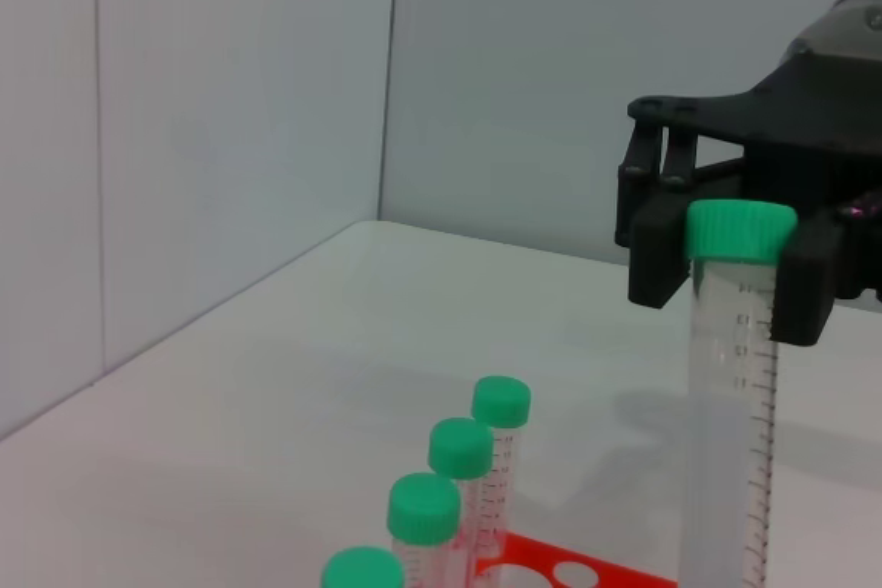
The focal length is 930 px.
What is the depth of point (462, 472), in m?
0.291
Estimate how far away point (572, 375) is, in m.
0.615
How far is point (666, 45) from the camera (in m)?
0.799
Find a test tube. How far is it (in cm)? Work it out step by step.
Position in the image: (424, 499)
Opposite edges: (390, 530), (456, 530)
Size in the image = 456 − 390 = 66 px
True size ≈ 1.9 cm
Distance from the camera = focal length × true size ÷ size in the image = 930 × 1.9 ÷ 66 = 26.8 cm
